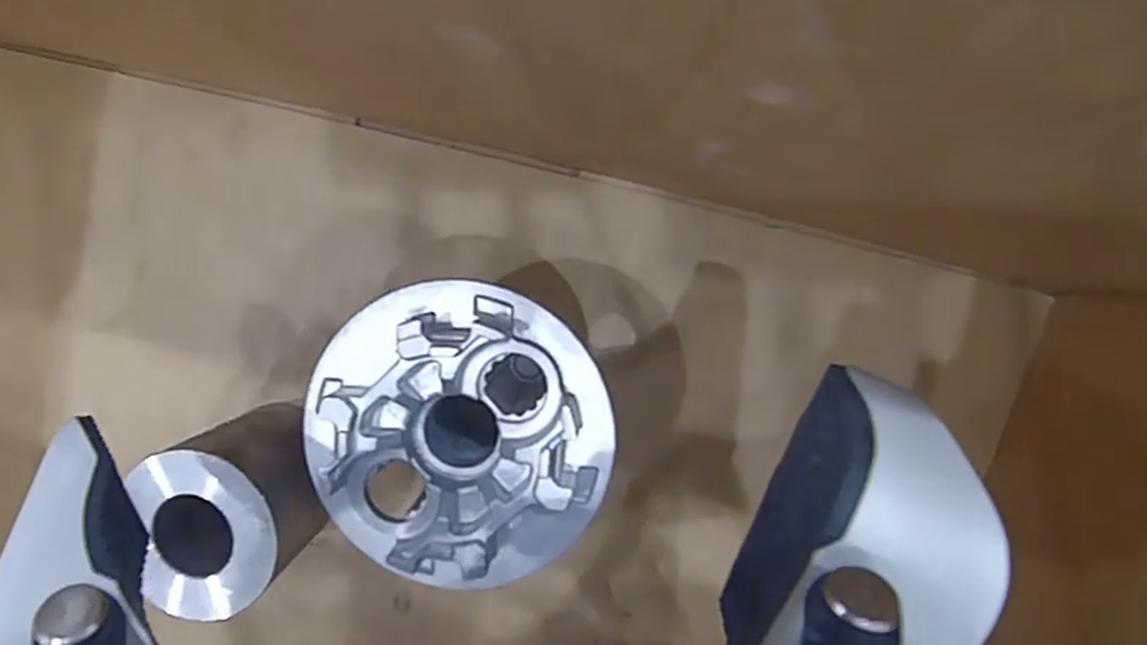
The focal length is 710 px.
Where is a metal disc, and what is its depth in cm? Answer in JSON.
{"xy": [388, 451], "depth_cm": 12.6}
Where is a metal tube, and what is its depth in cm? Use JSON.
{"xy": [203, 535], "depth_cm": 14.9}
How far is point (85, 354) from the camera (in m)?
0.197
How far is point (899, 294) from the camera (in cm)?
16.4
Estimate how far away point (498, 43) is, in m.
0.085
